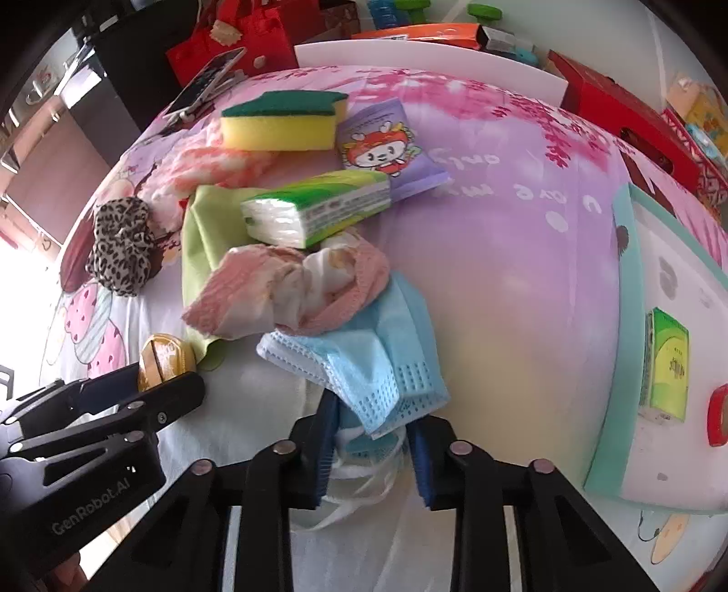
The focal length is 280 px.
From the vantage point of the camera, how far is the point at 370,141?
156 millimetres

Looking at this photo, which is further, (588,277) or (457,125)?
(457,125)

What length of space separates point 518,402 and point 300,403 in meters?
0.104

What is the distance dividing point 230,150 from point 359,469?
195 mm

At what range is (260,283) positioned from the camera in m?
0.082

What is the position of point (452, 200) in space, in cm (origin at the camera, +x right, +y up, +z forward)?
(5.3, 7.7, 16.0)

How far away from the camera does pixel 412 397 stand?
0.293 feet

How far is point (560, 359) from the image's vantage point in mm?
121

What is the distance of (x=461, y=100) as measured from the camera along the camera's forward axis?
0.210 meters

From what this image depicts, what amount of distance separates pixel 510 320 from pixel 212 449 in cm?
16.8

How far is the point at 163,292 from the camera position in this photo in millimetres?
153

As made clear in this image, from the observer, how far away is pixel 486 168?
0.560 ft

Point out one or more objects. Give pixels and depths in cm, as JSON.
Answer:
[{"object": "purple cartoon packet", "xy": [387, 145], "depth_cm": 15.0}, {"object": "blue face mask", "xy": [382, 364], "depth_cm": 9.3}, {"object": "tissue pack", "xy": [318, 210], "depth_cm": 10.5}, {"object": "pink crumpled cloth", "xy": [282, 291], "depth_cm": 8.6}]

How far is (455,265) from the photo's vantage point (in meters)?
0.143

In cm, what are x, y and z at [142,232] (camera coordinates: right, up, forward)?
(-17.4, 6.8, 15.5)

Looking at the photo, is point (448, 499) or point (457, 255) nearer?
point (448, 499)

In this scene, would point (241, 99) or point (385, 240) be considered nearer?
point (385, 240)

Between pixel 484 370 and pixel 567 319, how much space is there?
2.42 inches
